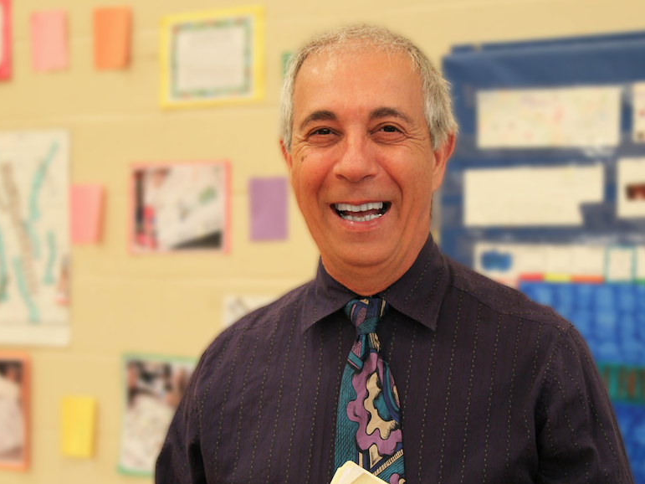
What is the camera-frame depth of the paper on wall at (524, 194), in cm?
174.3
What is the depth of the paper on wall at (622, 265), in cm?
168.2
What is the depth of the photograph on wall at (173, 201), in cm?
204.9
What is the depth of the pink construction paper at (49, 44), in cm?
215.0
